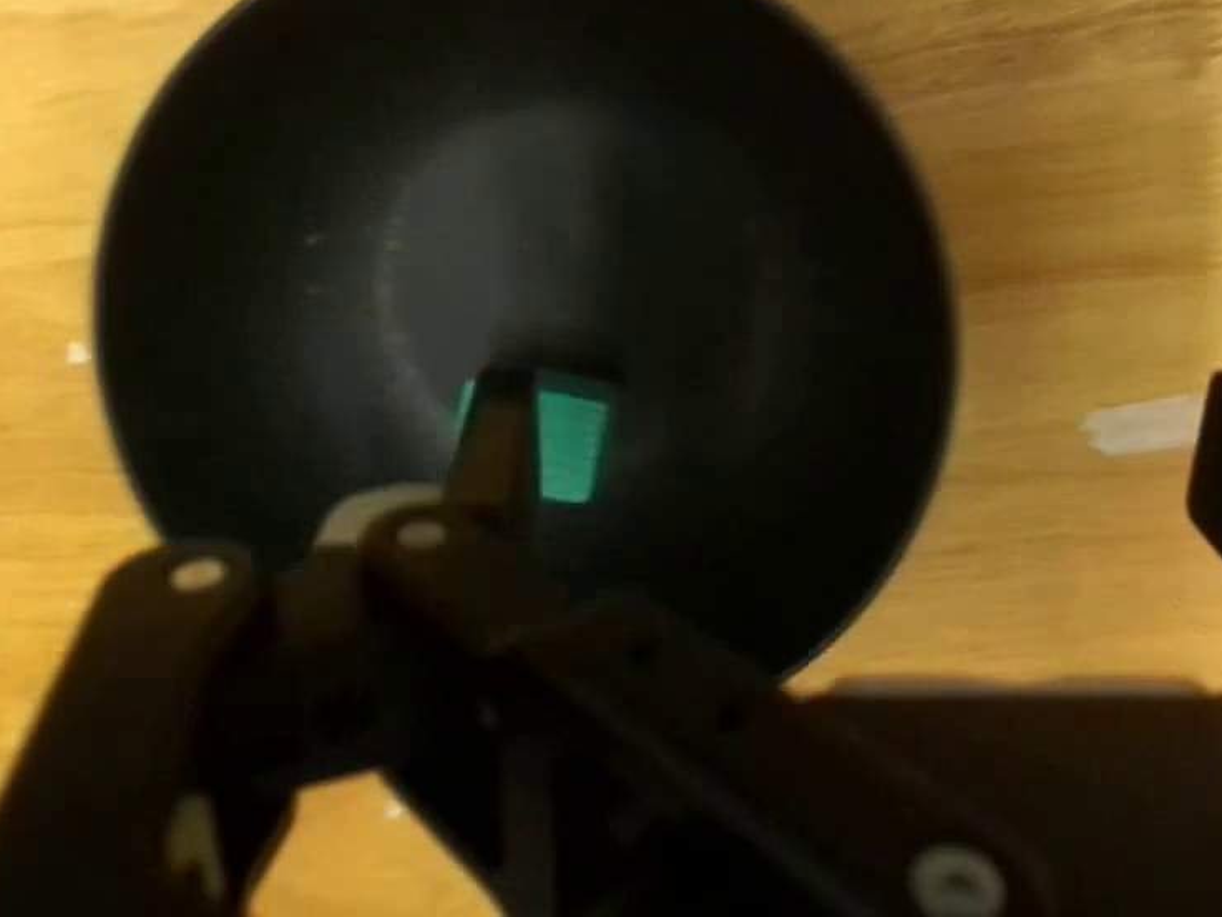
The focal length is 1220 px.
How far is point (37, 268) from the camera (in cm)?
31.1
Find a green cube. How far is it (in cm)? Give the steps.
Position in the image: (571, 447)
Edges: (572, 376), (572, 504)
Size in the image = 504 − 376 = 128 px
Actual size ≈ 3.0 cm
Distance = focal length × actual size / size in the image = 1220 × 3.0 / 128 = 28.6 cm
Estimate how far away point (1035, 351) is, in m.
0.29
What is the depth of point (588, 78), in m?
0.28
